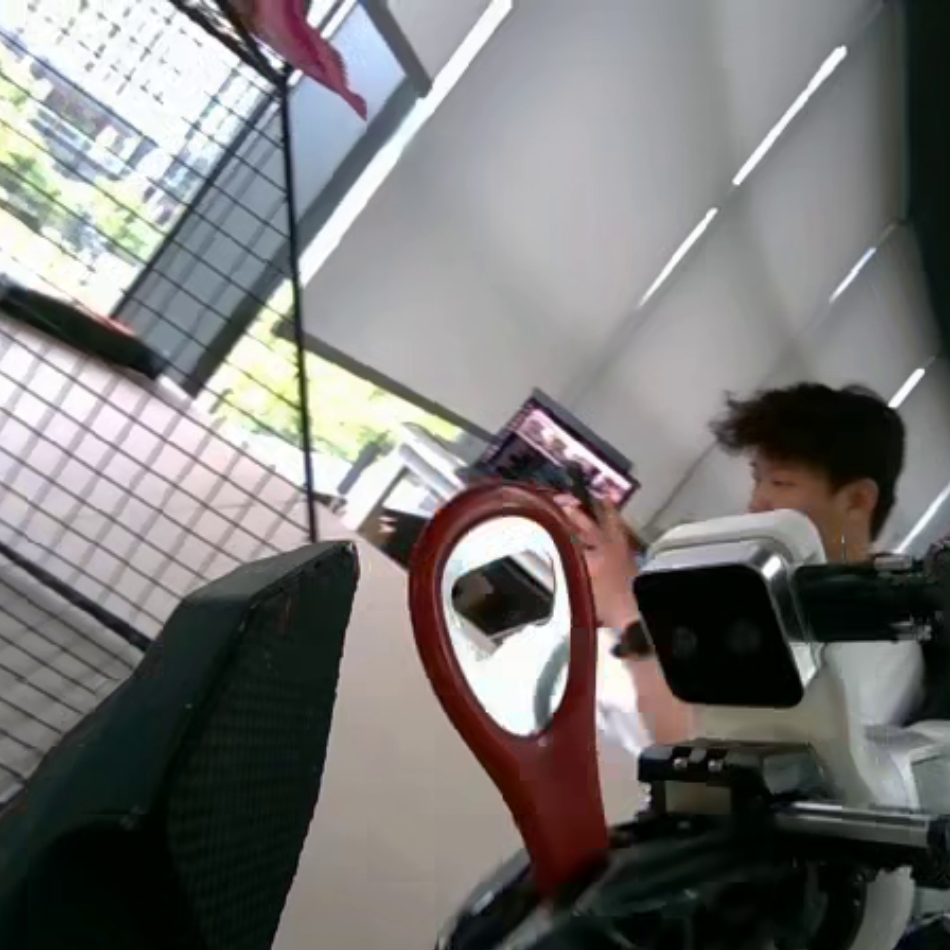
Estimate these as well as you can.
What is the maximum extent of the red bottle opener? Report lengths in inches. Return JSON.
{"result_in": 2.7}

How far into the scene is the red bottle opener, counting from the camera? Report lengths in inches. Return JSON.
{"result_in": 5.5}

